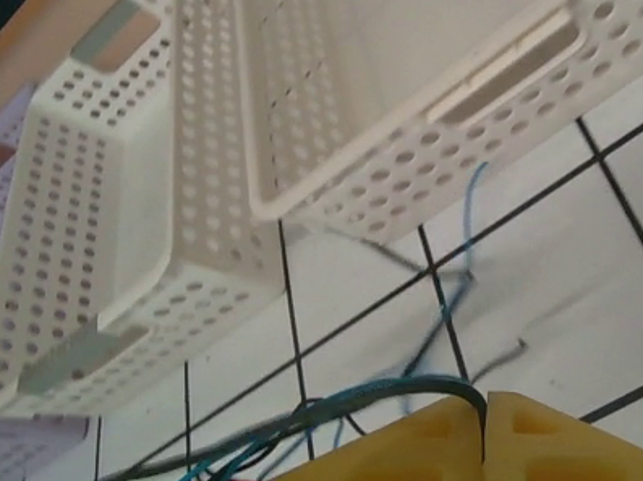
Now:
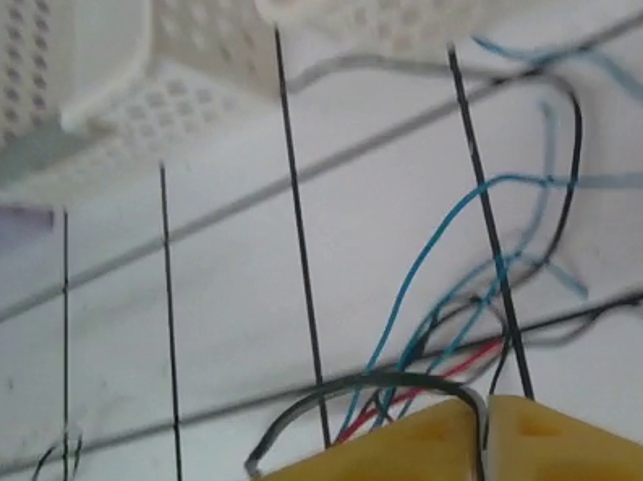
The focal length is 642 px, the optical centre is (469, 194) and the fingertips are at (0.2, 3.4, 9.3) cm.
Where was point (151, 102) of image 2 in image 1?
[173, 300]
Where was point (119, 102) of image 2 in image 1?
[146, 302]
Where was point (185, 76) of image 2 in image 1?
[201, 275]
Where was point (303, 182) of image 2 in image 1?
[305, 356]
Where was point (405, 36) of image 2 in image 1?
[380, 221]
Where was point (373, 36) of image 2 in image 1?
[353, 224]
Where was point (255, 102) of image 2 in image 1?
[262, 294]
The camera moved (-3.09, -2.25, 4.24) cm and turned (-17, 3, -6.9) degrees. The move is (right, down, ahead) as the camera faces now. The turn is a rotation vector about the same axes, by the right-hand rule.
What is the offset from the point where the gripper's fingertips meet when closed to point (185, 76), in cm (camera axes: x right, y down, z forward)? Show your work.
Same point in image 1: (201, 275)
Lens distortion: small
With the camera's turn undone = (201, 275) rotated by (17, -3, 6.9) degrees = (160, 47)
Disparity in y = 47 - 76 = -29 px
Pixels from centre = 47 - 194 = -147 px
Depth = (focal length × move down - pixels from centre × move ahead) / disparity = (642 × (-2.25) - (-147) × 4.24) / (-29) = (-1444.5 - (-623.28)) / (-29) = -821.22 / (-29) = 28.3 cm
Right of the camera = (x - centre x) × depth / focal length = (185 - 469) × 28.3 / 642 = -12.5 cm
Down from the camera = (y - centre y) × depth / focal length = (76 - 194) × 28.3 / 642 = -5.2 cm
Offset = (right, down, depth) - fingertips = (-12.5, -5.2, 28.3) - (0.2, 3.4, 9.3) = (-12.7, -8.6, 19.0) cm
Between the fingers? no
